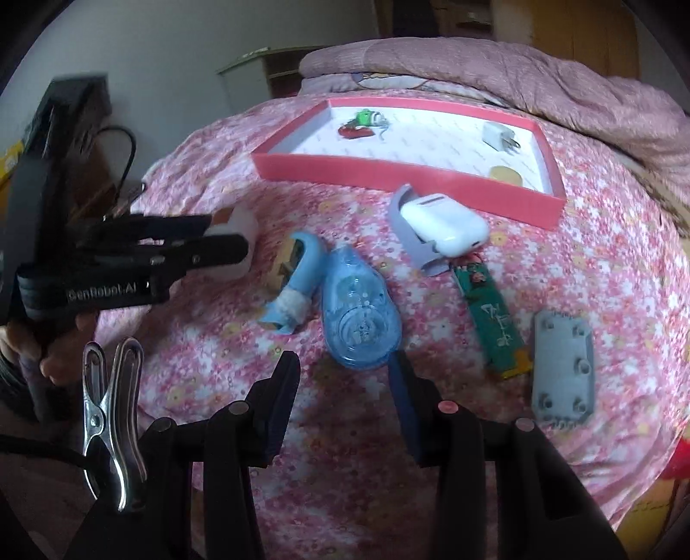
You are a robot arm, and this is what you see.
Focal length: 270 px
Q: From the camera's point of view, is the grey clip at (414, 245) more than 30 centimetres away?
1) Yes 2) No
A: 2)
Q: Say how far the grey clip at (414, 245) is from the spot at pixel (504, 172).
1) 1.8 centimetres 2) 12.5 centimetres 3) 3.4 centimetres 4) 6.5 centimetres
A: 2)
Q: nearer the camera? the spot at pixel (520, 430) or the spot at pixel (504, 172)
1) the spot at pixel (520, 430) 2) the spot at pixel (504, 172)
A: 1)
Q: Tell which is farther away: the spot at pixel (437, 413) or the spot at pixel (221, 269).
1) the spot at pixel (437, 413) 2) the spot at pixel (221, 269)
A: 2)
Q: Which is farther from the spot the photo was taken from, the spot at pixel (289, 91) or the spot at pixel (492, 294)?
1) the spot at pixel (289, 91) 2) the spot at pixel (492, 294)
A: 1)
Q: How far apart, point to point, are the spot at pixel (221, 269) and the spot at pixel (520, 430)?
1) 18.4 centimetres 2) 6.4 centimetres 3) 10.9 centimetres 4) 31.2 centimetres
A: 1)
